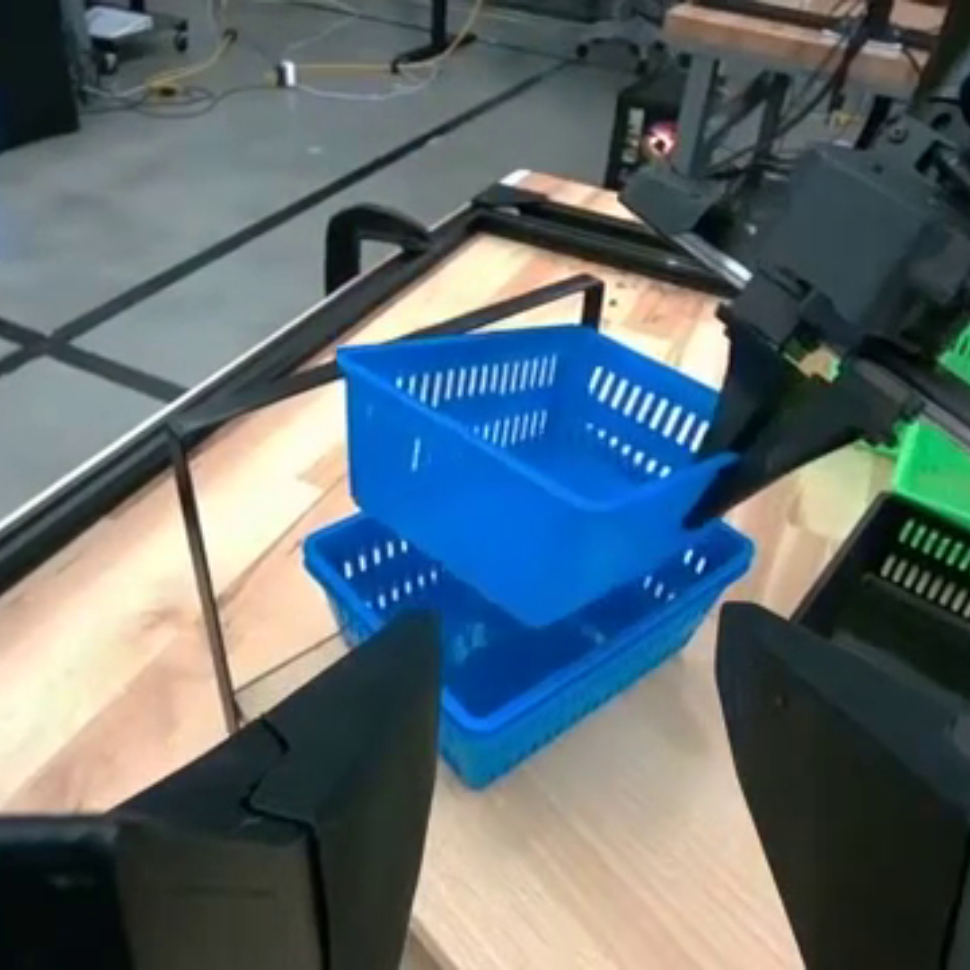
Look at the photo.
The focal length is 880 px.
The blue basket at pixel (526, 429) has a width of 13.3 cm.
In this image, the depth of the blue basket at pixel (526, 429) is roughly 39.0 cm.
